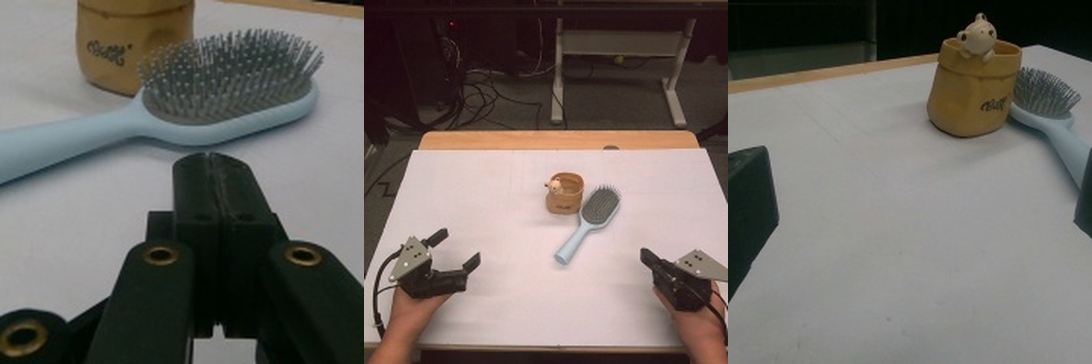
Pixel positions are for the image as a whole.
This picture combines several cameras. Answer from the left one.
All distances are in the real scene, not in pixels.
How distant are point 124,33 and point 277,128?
0.111m

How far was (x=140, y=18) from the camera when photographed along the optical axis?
0.253 meters

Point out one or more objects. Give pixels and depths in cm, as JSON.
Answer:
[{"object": "small tan pot", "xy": [136, 20], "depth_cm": 25.3}]

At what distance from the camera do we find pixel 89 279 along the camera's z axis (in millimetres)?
176

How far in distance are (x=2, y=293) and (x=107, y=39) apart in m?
0.169

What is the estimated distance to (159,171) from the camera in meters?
0.230

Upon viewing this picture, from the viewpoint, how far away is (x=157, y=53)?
0.266 metres

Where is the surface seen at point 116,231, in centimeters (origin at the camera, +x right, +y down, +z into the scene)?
(-3.0, 2.3, 19.7)

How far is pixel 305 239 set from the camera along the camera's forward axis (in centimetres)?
18.8

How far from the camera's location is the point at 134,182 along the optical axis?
22.3 cm

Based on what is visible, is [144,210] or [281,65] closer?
[144,210]

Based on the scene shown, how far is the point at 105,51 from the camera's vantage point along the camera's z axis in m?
0.274

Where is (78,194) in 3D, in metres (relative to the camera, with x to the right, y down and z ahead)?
(-0.054, 0.007, 0.217)

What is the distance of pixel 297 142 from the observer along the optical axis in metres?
0.245

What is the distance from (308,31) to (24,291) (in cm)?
32.0

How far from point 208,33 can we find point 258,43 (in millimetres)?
134

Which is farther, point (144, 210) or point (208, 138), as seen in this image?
point (208, 138)

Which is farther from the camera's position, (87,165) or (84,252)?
(87,165)
